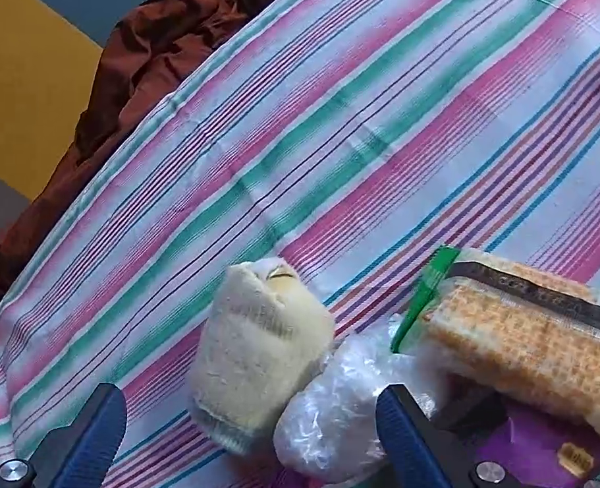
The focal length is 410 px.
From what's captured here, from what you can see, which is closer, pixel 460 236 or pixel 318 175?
pixel 460 236

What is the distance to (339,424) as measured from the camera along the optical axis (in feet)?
0.403

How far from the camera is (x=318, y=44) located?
26.7 centimetres

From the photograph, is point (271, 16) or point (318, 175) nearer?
point (318, 175)

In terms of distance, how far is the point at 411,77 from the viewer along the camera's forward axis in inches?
8.55

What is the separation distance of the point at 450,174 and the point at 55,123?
83.7 cm

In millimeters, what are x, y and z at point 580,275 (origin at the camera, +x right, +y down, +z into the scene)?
(115, 10, 135)

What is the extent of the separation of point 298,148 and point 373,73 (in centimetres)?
6.8

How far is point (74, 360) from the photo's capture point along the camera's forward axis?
263mm

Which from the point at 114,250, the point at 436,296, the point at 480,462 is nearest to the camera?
the point at 480,462

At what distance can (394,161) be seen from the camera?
0.660 feet

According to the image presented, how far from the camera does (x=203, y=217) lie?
0.252m

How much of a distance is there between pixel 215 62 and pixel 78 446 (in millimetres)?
324

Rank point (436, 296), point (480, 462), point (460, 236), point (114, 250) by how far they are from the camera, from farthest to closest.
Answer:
point (114, 250), point (460, 236), point (436, 296), point (480, 462)

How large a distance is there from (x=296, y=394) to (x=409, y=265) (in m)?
0.075

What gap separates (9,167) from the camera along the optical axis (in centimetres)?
73.2

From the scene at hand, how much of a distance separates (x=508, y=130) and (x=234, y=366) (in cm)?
16.7

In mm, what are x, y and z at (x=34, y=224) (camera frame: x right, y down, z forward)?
(-284, -26, 369)

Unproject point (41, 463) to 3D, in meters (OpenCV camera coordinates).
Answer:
(-0.055, 0.047, 0.065)

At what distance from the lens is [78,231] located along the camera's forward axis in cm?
32.8

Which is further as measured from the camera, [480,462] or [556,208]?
[556,208]

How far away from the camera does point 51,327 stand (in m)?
0.293

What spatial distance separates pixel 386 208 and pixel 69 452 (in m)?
0.167
